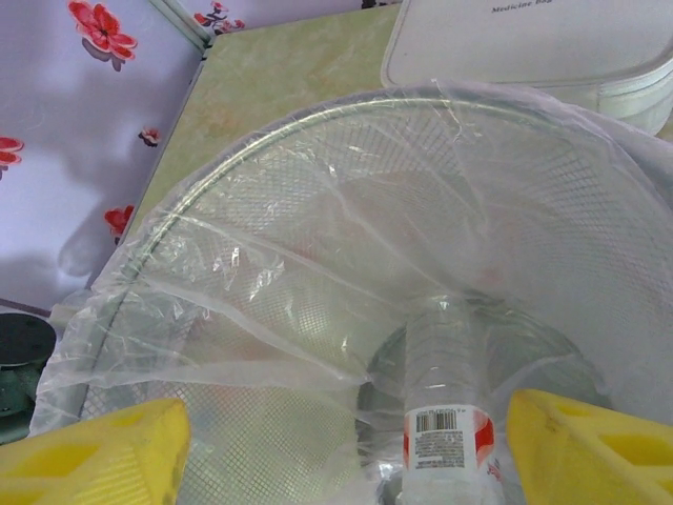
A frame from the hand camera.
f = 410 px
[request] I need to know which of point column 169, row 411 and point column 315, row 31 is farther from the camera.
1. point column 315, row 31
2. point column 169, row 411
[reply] 1. point column 315, row 31
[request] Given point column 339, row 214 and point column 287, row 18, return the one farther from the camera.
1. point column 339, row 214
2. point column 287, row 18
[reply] 2. point column 287, row 18
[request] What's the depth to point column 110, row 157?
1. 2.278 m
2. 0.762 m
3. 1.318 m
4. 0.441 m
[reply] 2. 0.762 m
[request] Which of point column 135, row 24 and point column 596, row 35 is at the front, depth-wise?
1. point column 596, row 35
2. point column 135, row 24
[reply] 1. point column 596, row 35
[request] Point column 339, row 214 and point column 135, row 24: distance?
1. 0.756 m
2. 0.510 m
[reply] 1. 0.756 m
